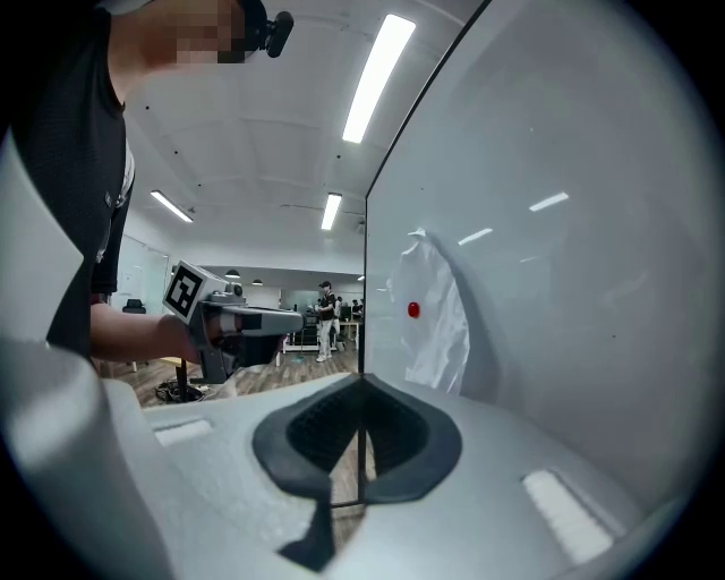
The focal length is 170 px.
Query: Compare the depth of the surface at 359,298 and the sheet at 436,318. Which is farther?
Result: The surface at 359,298 is further away.
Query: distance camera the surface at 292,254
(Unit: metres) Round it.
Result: Around 4.49 metres.
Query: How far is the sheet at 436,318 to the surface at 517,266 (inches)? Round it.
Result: 5 inches
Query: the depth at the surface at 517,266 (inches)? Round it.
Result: 5 inches, roughly.
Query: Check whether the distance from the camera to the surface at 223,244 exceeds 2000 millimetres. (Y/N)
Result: Y
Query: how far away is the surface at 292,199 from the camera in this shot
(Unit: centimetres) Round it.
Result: Estimated at 366 centimetres.
